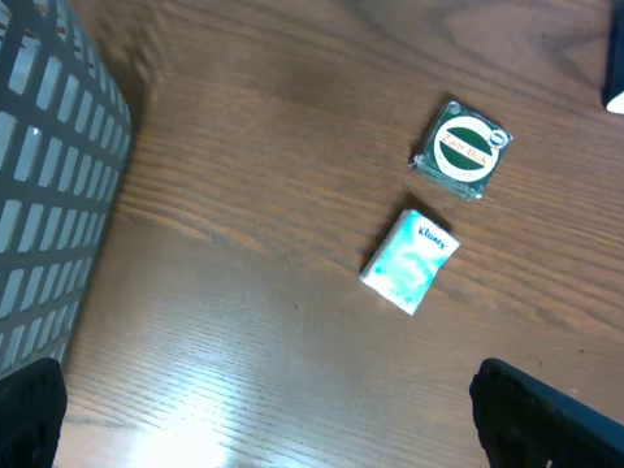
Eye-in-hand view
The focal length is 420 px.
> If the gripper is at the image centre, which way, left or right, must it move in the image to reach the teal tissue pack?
right
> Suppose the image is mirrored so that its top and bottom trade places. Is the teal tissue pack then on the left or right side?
right
